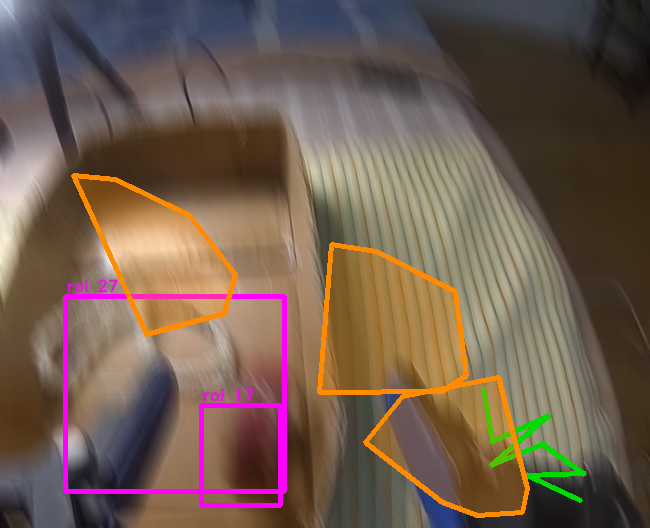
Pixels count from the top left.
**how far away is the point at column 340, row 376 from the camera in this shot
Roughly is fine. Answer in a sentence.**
The distance from the camera to the point at column 340, row 376 comes out to 22 centimetres.

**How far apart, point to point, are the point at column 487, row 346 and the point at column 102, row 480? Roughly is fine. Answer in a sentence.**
The distance from the point at column 487, row 346 to the point at column 102, row 480 is 23 centimetres.

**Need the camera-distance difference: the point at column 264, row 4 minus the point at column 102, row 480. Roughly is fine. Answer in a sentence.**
The distance from the camera to the point at column 264, row 4 exceeds that to the point at column 102, row 480 by 56 centimetres.

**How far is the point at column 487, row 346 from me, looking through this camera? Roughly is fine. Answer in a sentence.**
The distance from the camera to the point at column 487, row 346 comes out to 23 centimetres.

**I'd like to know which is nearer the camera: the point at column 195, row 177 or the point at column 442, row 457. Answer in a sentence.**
The nearer to the camera, of the point at column 195, row 177 and the point at column 442, row 457, is the point at column 442, row 457.

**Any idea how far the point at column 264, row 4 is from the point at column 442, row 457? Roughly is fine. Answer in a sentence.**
Measured in 3D, the distance from the point at column 264, row 4 to the point at column 442, row 457 is 76 centimetres.

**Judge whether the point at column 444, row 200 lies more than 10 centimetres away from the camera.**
yes

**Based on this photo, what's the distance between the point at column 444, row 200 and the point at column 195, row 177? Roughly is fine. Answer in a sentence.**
In the real scene, the point at column 444, row 200 and the point at column 195, row 177 are separated by 19 centimetres, point to point.

